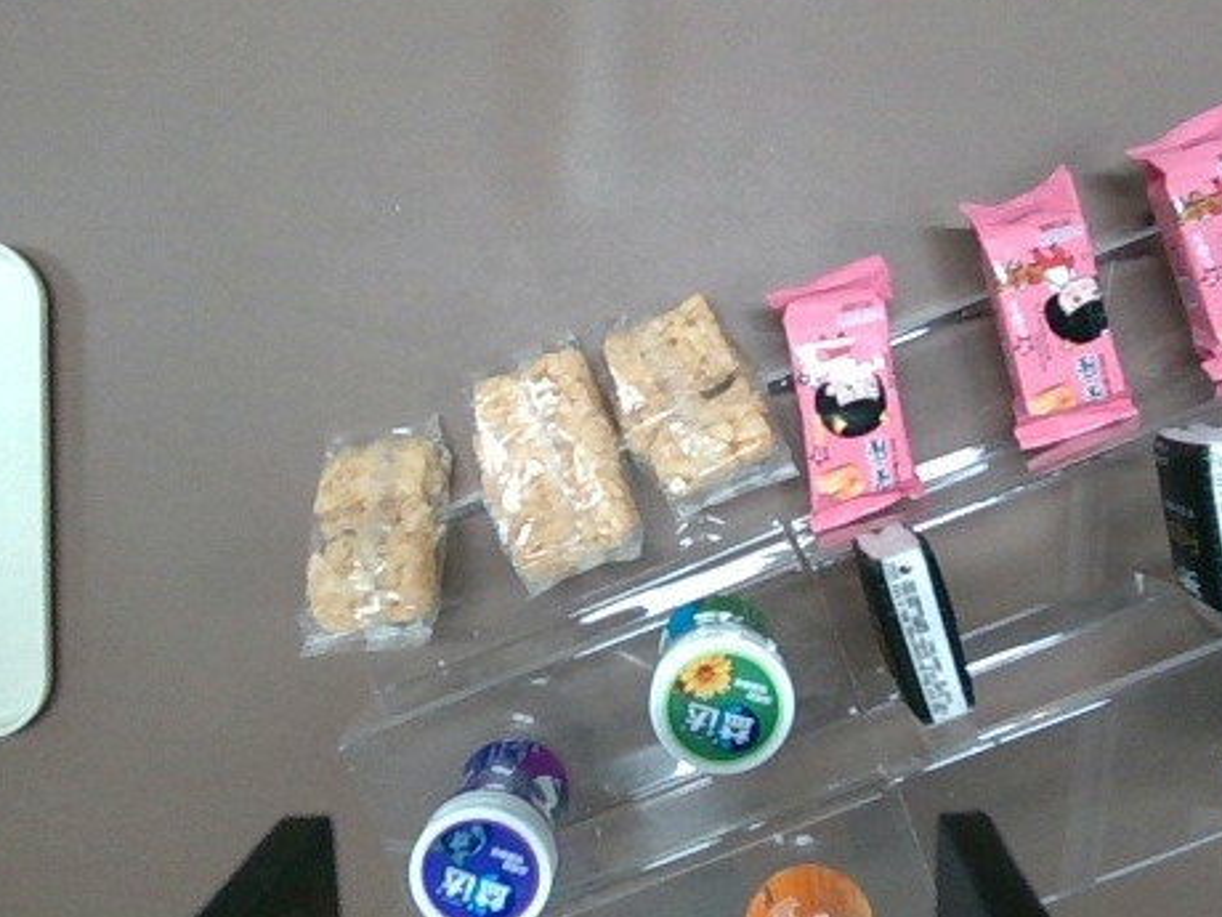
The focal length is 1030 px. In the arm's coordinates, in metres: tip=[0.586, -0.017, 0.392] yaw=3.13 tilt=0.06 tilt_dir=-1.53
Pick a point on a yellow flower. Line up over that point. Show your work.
Yellow flower: pixel (707, 676)
Going straight down, the gripper lands at: (699, 524)
Offset right in the picture ≈ 0.005 m
Offset up in the picture ≈ -0.039 m
Picture right, in the arm's axes = (cos(yaw), sin(yaw)) = (cos(3.13), sin(3.13)) = (-1.000, 0.012)
Picture up, in the arm's axes = (-sin(yaw), cos(yaw)) = (-0.012, -1.000)
Move = offset right · picture right + offset up · picture up = 0.005 · (-1.000, 0.012) + (-0.039) · (-0.012, -1.000) = (-0.005, 0.039) m
Target = tip + move = (0.586, -0.017) + (-0.005, 0.039) = (0.581, 0.022) m
Distance to move = √((-0.005)² + 0.039²) = 0.039 m
Lined up before the move (within 0.02 m)? 0.039 ≥ 0.02, so no
